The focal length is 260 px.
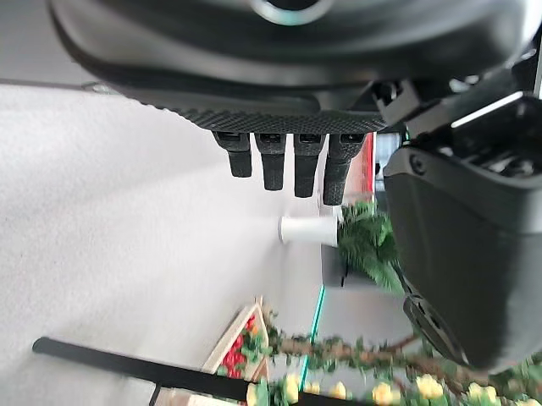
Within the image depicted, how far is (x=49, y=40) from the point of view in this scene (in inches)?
13.07

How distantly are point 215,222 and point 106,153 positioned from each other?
52.5cm

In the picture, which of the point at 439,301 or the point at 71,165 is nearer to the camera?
the point at 439,301

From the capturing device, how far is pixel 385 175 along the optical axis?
7.8 centimetres

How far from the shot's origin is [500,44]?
4.2 cm

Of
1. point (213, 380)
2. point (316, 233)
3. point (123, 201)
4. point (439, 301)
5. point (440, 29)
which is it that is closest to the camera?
point (440, 29)

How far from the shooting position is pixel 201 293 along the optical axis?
3.360 feet

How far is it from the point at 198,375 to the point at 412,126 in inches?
18.33

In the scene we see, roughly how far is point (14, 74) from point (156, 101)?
577 millimetres

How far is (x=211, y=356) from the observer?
105.3 centimetres

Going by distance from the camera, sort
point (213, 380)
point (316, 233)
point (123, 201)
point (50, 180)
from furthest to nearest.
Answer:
point (316, 233) > point (123, 201) > point (50, 180) > point (213, 380)

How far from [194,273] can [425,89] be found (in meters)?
1.031

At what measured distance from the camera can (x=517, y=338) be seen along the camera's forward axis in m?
0.062

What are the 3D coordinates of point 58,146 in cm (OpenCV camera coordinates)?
(-48.6, -13.9, 54.3)

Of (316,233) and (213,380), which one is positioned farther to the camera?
(316,233)

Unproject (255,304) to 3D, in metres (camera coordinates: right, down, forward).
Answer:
(-0.166, 0.507, 1.395)

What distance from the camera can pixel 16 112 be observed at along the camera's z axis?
47.1cm

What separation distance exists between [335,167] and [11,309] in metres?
0.653

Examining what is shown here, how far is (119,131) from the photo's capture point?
68.0 centimetres

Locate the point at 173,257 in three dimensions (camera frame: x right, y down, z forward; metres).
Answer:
(-0.382, 0.155, 0.868)

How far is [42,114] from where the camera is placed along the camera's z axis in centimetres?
51.4

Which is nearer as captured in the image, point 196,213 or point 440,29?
point 440,29

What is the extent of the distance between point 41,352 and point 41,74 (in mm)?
513
